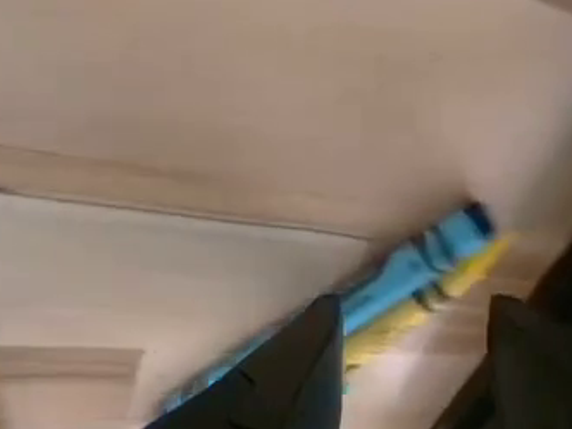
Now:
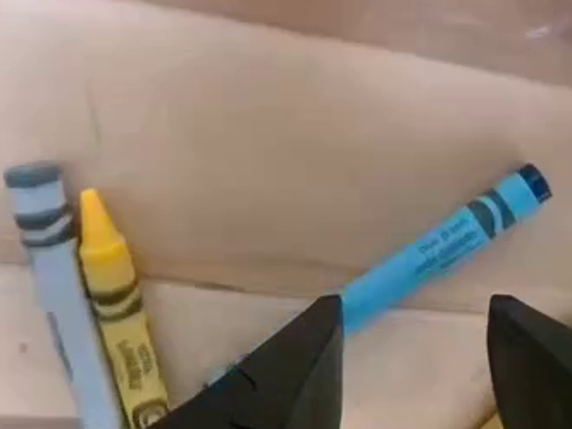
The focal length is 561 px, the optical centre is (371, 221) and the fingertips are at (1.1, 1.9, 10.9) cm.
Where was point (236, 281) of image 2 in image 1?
[5, 181]
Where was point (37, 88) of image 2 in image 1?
out of view
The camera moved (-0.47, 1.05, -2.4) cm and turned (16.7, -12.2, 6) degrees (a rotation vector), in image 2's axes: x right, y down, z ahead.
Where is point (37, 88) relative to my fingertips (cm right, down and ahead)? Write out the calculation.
In image 1: out of view, so can't triangulate
Depth by eye ≈ 9.4 cm
Right of the camera = (x - centre x) * depth / focal length = (37 - 371) * 9.4 / 561 = -5.6 cm
Down from the camera = (y - centre y) * depth / focal length = (88 - 221) * 9.4 / 561 = -2.2 cm
From the fingertips = (right, down, depth) - fingertips = (-5.6, -2.2, 9.4) - (1.1, 1.9, 10.9) = (-6.7, -4.1, -1.5) cm
Between the fingers? no
